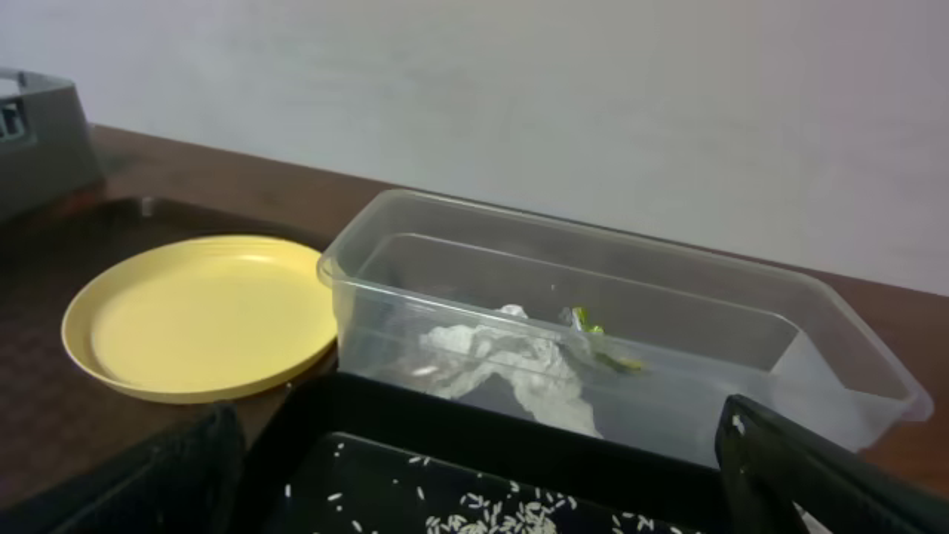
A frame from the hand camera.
<question>depth of the black tray near (x=353, y=424)
[1] 0.158 meters [2] 0.050 meters [3] 0.089 meters [4] 0.280 meters</question>
<answer>[4] 0.280 meters</answer>
<question>Please say distance from gripper finger tip until the yellow plate near (x=199, y=324).
[1] 0.163 meters [2] 0.084 meters [3] 0.318 meters</question>
<answer>[3] 0.318 meters</answer>
<question>How far to the side of the end effector does the black tray near (x=353, y=424) lie?
[1] left 0.069 meters [2] right 0.069 meters</question>
<answer>[1] left 0.069 meters</answer>
